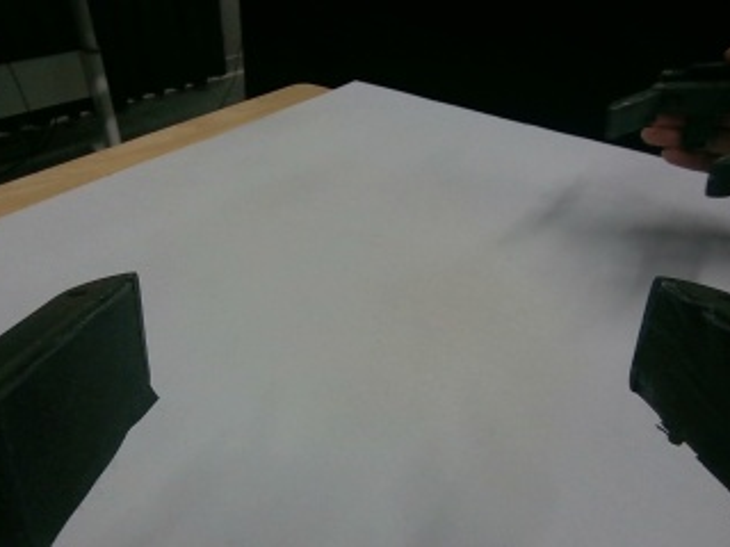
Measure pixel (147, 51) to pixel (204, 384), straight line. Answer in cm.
About 222 cm.
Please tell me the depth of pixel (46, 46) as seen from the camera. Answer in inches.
About 59 in.
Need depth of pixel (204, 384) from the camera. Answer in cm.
About 27 cm.
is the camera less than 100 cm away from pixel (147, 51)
No.
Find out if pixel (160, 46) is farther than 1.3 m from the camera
Yes.
